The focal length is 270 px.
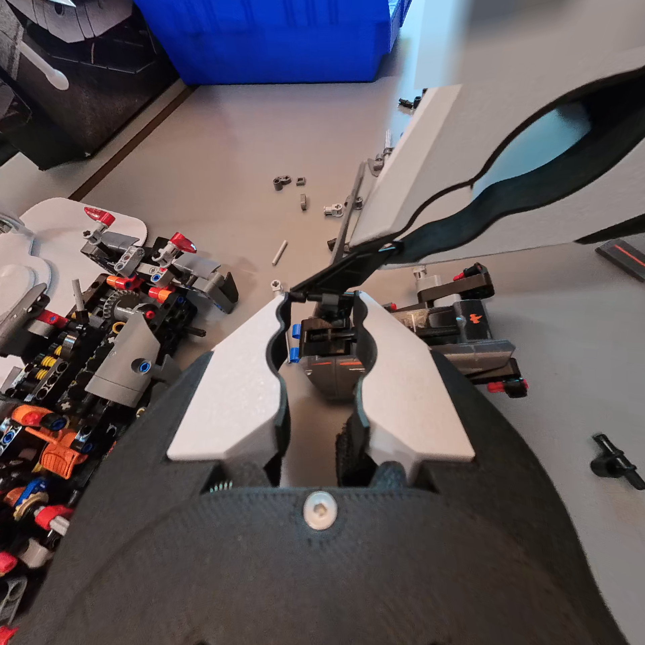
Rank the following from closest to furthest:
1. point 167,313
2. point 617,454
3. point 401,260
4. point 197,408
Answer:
point 197,408 → point 401,260 → point 617,454 → point 167,313

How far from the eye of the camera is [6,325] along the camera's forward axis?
0.533 feet

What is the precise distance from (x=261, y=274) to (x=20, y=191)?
1.117 feet

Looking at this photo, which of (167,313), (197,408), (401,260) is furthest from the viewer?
(167,313)

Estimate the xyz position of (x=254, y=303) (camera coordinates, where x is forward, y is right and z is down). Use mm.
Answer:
(202, -51, -14)

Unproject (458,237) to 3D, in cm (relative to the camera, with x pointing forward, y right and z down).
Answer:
(9.2, 4.6, -2.9)

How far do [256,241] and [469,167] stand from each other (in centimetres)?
18.7

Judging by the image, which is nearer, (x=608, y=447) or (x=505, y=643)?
(x=505, y=643)

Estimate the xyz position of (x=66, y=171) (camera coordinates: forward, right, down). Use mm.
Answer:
(320, -303, -178)

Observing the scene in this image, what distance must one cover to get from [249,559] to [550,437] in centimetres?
16.3

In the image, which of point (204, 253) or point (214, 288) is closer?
point (214, 288)

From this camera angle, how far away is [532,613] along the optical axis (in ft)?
0.13

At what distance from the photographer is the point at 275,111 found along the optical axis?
31.6 cm

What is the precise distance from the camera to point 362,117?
0.29m

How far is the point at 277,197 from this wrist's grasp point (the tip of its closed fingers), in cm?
14.6

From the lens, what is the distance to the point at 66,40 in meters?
0.28

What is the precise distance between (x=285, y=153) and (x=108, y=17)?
266 millimetres

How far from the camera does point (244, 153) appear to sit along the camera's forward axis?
0.29 m

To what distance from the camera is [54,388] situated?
0.506 ft

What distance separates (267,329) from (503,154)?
108mm

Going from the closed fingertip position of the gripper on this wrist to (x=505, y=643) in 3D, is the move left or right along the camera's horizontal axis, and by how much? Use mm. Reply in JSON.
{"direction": "right", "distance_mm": 24}

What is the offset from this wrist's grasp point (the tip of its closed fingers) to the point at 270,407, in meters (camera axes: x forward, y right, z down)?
(-0.079, -0.014, 0.038)

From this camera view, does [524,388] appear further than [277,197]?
No

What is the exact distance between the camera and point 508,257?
18.9cm

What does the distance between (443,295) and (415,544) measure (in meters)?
0.13

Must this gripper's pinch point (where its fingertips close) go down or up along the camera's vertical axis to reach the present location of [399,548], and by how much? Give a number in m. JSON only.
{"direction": "down", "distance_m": 0.053}

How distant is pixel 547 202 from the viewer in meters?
0.07
